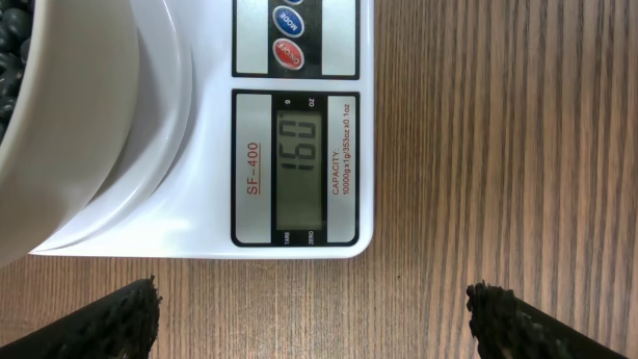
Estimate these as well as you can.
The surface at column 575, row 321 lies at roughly 15.9 cm from the camera.
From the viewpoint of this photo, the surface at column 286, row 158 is 14.7 cm away.
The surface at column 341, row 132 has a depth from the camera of 14.9 cm.
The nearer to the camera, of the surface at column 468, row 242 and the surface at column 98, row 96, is the surface at column 98, row 96.
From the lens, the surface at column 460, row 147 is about 16.1 cm away.
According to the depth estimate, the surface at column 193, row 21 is 14.5 cm from the camera.
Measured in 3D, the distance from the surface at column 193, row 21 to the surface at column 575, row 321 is 22.4 cm.
